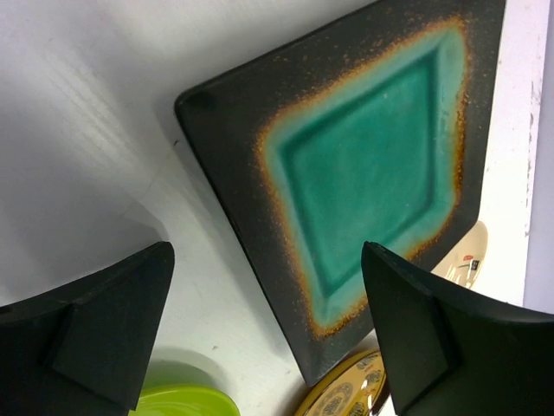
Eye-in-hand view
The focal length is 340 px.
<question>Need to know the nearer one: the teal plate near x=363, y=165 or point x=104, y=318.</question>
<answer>Point x=104, y=318</answer>
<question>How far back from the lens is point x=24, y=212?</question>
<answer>Approx. 11.6 centimeters</answer>
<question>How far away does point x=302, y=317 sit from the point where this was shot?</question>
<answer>Approx. 21.0 centimeters</answer>
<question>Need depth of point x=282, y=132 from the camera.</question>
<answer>Approx. 14.9 centimeters</answer>
